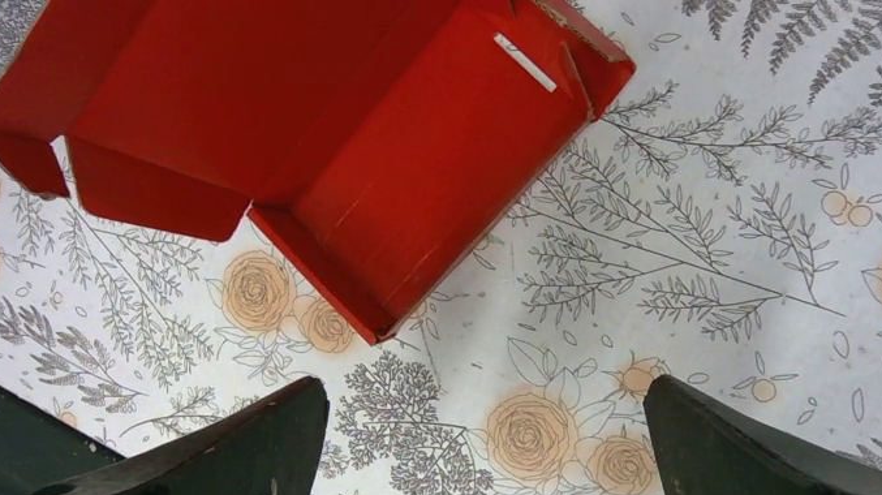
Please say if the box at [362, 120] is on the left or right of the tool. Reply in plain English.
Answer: left
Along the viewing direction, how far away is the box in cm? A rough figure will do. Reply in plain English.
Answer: Roughly 25 cm from the viewpoint.
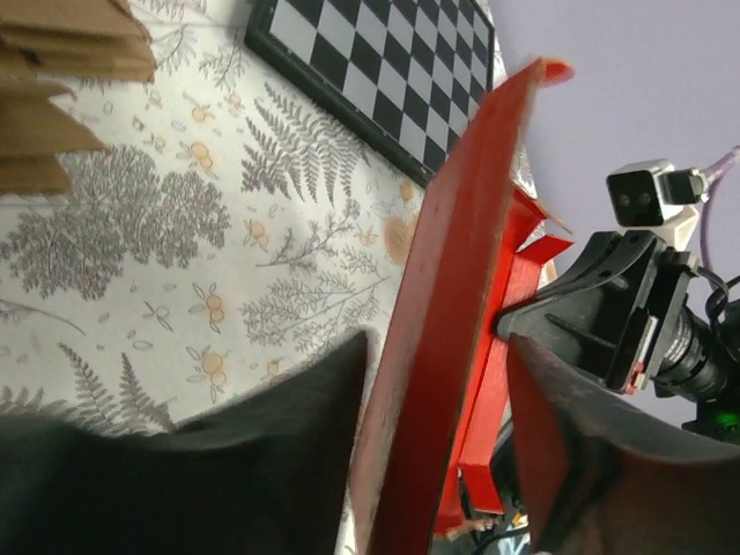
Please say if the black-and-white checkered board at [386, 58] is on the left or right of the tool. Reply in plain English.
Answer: left
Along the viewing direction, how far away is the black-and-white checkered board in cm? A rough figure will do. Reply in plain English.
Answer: Roughly 46 cm from the viewpoint.
